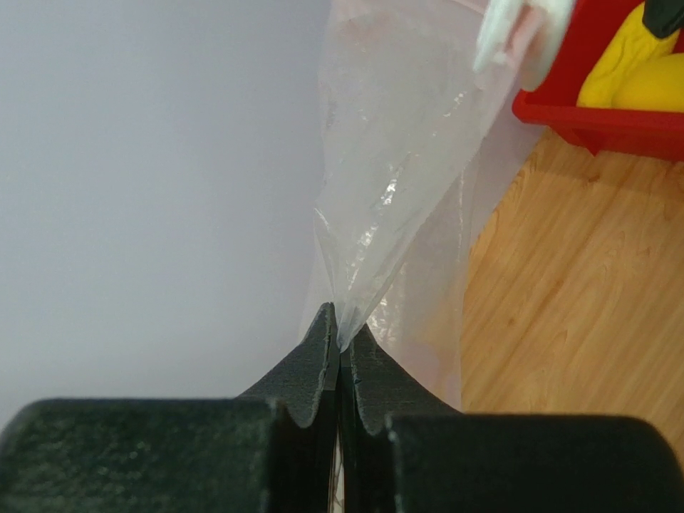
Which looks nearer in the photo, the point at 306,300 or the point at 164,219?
the point at 164,219

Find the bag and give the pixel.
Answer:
(405, 149)

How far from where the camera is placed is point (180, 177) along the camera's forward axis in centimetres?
36.9

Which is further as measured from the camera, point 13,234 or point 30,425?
point 13,234

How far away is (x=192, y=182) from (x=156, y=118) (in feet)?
0.178

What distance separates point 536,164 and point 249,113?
30.1cm

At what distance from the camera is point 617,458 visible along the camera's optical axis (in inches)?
1.24

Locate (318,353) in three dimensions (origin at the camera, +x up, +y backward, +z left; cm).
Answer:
(-2.2, -10.4, 0.5)

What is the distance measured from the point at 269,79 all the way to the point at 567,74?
0.279 m

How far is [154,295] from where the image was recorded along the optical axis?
388mm

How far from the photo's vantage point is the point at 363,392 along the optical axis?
0.082 metres

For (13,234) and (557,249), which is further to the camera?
(557,249)

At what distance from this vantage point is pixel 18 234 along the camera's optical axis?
33.8cm

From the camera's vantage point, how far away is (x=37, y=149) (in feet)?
1.072

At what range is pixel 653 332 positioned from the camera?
1.085 feet

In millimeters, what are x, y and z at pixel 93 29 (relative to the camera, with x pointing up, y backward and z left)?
(157, -319, 172)

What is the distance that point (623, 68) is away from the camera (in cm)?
39.3

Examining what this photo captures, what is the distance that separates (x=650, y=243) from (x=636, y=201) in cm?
4.2
